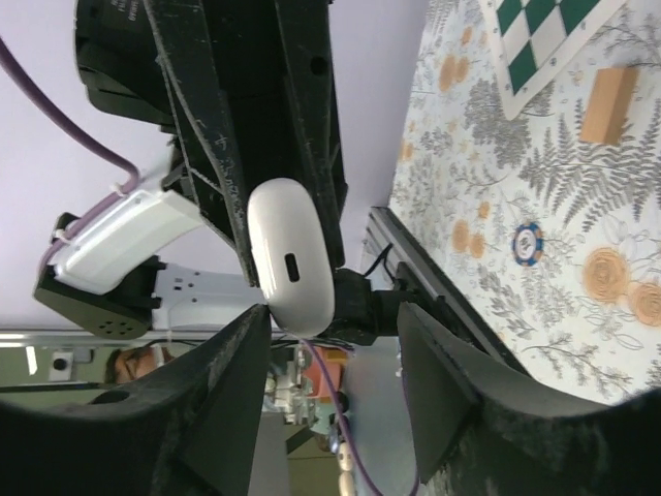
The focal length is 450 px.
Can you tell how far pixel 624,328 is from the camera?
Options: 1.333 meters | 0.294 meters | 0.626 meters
0.294 meters
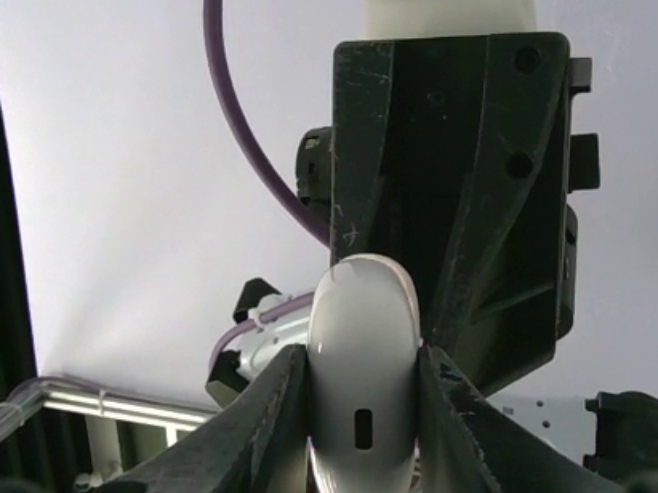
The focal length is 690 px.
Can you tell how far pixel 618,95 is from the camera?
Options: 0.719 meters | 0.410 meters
0.719 meters
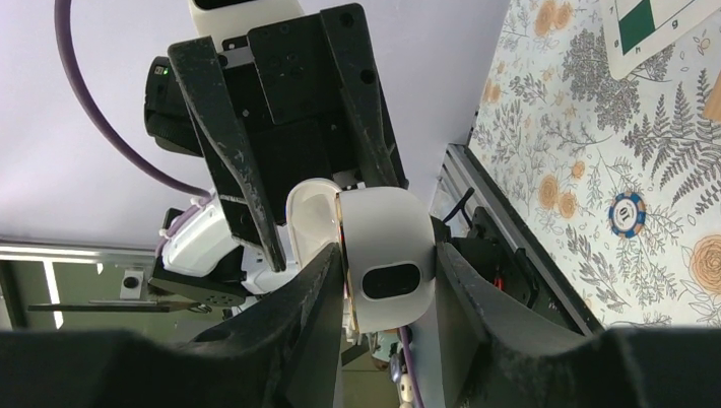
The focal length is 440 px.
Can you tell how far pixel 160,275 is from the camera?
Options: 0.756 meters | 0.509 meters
0.509 meters
